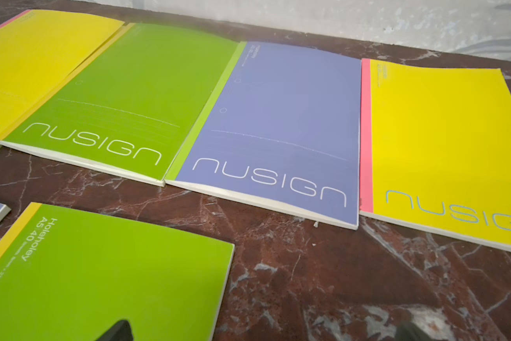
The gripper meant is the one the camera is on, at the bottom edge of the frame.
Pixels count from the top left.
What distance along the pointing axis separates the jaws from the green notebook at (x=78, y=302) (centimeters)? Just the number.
4

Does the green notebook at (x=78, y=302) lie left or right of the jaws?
left

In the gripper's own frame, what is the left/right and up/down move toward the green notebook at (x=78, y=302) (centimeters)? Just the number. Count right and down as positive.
(-11, 4)

